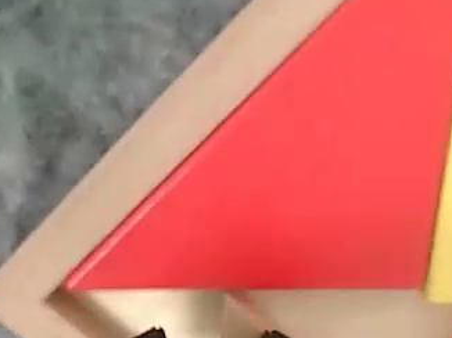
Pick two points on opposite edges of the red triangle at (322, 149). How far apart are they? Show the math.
Actual size ~ 4.4 cm
Opposite edges: (260, 87), (428, 256)
Apparent size = sqrt((428 - 260)**2 + (256 - 87)**2) = 238 px
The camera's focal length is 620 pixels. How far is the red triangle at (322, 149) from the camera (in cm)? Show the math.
Distance from the camera = focal length * actual size / apparent size = 620 * 4.4 / 238 = 11.5 cm
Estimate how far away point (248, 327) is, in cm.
12.3
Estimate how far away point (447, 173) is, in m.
0.110
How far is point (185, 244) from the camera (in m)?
0.116
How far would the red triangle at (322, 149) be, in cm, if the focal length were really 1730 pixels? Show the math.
Distance from the camera = focal length * actual size / apparent size = 1730 * 4.4 / 238 = 32.0 cm
